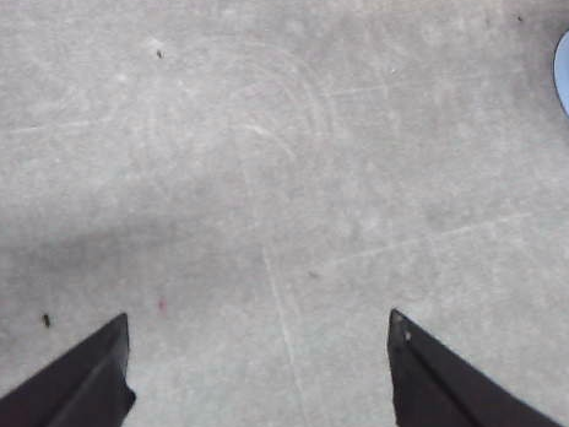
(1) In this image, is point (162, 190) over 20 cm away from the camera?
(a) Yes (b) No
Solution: a
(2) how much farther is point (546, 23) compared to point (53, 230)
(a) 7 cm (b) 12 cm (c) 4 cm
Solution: b
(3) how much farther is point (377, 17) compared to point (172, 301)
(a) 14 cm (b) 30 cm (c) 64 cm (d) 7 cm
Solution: d
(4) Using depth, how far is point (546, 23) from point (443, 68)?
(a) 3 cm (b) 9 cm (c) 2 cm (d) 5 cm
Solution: b
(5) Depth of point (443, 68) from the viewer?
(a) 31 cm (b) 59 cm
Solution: a
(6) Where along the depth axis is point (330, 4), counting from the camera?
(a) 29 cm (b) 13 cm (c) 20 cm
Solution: a
